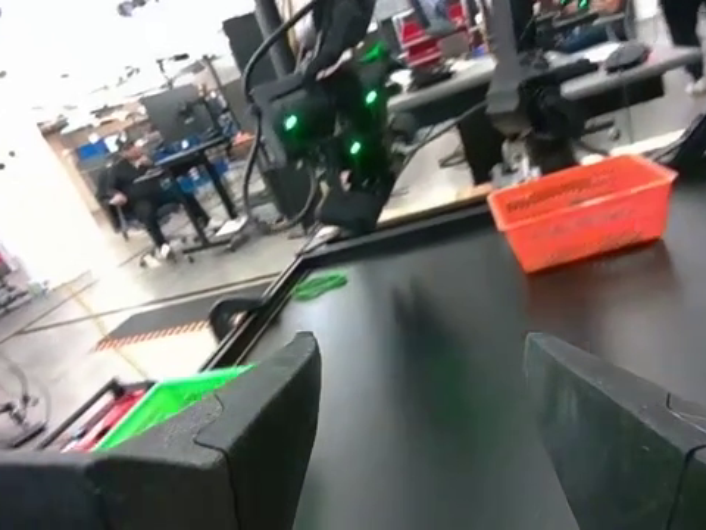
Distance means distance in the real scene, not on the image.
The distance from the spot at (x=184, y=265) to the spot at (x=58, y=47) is 2.33 m.
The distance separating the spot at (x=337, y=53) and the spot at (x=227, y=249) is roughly 4.01 m.
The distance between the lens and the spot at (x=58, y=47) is 4.52 m.
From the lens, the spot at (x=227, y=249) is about 4.28 m away.
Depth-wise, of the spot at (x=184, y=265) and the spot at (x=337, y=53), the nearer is the spot at (x=337, y=53).
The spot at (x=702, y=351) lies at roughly 0.28 m from the camera.
